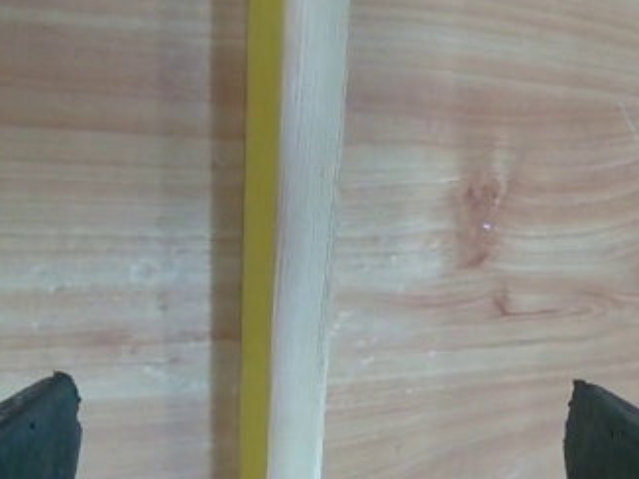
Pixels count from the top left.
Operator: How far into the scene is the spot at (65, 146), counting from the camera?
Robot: Its depth is about 7.0 in.
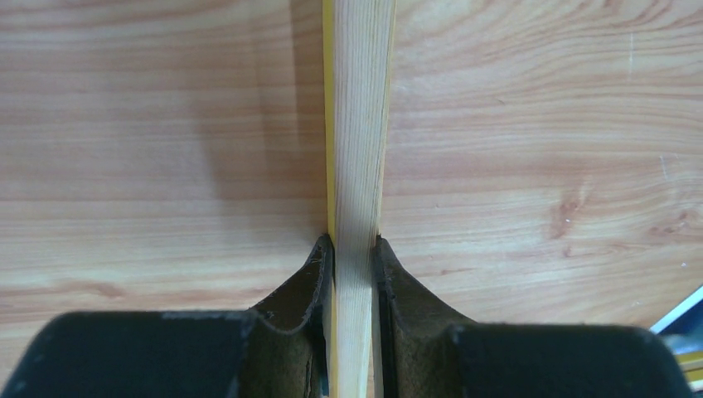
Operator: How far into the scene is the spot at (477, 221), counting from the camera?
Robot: Its depth is about 6.6 in.
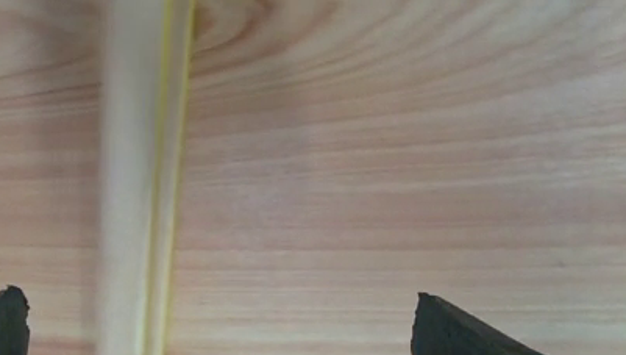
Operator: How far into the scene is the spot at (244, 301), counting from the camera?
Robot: Its depth is about 8.6 in.
